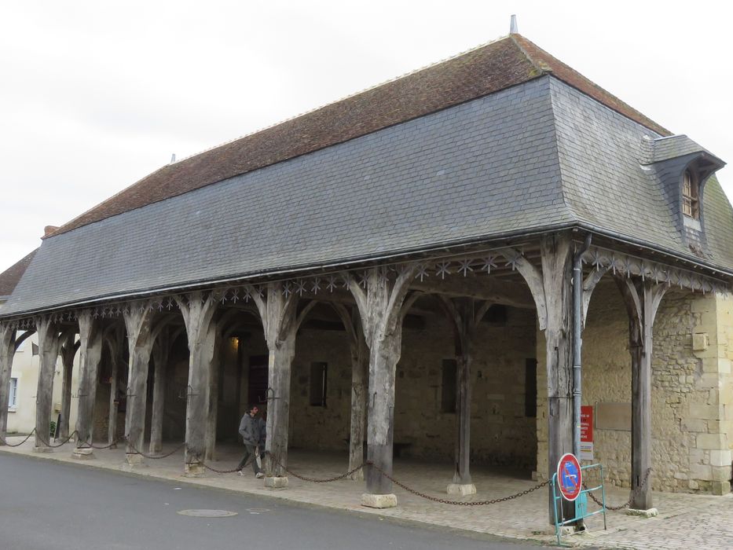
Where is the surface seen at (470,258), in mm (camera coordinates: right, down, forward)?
(1328, -206, 9887)

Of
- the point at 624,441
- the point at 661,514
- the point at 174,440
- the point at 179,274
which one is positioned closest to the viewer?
the point at 661,514

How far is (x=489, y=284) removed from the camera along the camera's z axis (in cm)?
1289

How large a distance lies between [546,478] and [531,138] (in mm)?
6361

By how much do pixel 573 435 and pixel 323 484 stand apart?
582 centimetres

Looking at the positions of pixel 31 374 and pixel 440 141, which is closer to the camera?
pixel 440 141

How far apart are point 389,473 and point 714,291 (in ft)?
19.2

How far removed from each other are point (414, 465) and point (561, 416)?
27.4 ft

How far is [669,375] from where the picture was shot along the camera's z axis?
12.4 meters

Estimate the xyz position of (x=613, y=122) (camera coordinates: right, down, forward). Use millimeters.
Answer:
(3733, -2313, 11638)

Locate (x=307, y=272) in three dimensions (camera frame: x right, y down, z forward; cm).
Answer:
(-91, -4, 1197)

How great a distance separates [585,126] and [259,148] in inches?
344

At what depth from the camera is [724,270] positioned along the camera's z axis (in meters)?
11.8

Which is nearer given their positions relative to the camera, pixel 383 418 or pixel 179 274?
pixel 383 418

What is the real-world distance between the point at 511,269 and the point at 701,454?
414 centimetres

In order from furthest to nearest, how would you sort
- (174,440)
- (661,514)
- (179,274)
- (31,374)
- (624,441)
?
1. (31,374)
2. (174,440)
3. (179,274)
4. (624,441)
5. (661,514)

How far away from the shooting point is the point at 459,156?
1109 centimetres

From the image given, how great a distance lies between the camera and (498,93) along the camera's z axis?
11.2 m

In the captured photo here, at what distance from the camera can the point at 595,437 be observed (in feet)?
42.5

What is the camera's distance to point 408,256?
1038 centimetres

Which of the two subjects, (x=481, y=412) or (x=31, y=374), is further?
(x=31, y=374)

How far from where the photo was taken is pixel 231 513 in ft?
33.3

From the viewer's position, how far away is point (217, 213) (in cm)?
1584
